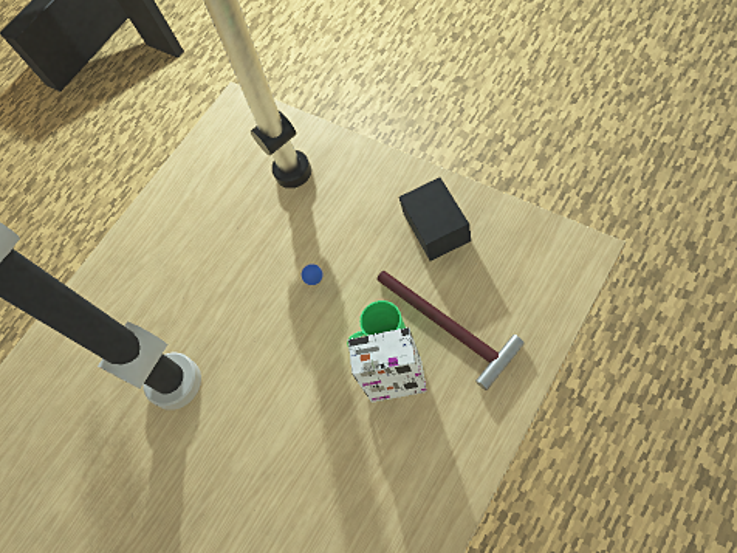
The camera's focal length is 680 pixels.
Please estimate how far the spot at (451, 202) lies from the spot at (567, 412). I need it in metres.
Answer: 0.89 metres
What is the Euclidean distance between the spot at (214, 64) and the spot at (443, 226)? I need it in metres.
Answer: 1.84 metres
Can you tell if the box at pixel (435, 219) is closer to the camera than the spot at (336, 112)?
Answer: yes
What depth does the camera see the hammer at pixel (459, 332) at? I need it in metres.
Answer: 1.25 metres
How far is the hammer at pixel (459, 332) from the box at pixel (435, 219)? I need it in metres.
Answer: 0.22 metres
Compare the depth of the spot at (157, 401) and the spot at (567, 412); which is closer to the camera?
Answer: the spot at (157, 401)
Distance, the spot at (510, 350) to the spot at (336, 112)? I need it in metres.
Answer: 1.57 metres
